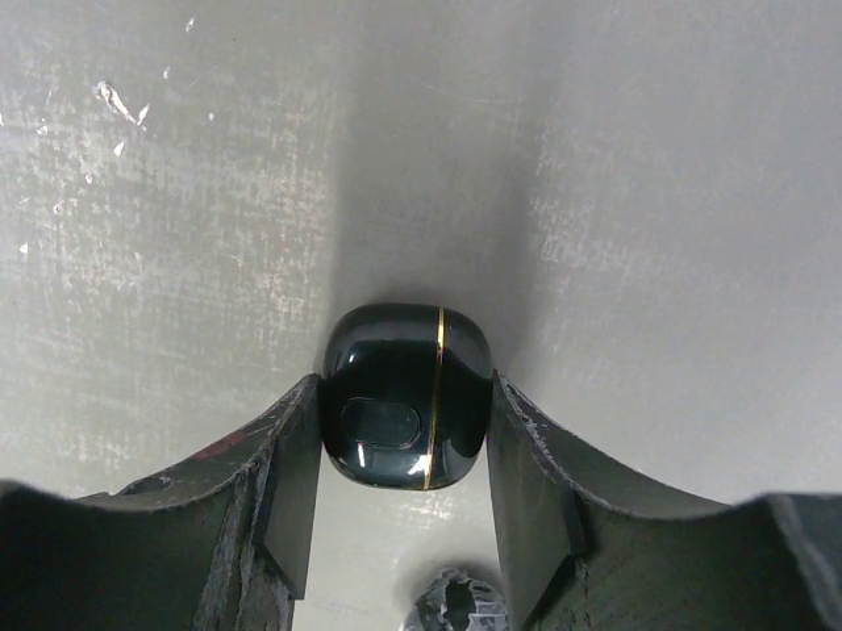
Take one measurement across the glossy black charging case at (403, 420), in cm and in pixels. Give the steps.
True span ≈ 4.9 cm
Edge pixels: (400, 489), (410, 304)
Apparent span = √((410 - 400)² + (489 - 304)²) = 185 px
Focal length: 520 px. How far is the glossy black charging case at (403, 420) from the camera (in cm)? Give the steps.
Depth = focal length × true span / apparent span = 520 × 4.9 / 185 = 13.8 cm
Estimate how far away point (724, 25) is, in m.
0.115
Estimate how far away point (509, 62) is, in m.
0.118
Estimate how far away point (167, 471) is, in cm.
8.2
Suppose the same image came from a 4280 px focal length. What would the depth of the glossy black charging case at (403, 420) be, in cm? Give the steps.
Depth = focal length × true span / apparent span = 4280 × 4.9 / 185 = 113.4 cm
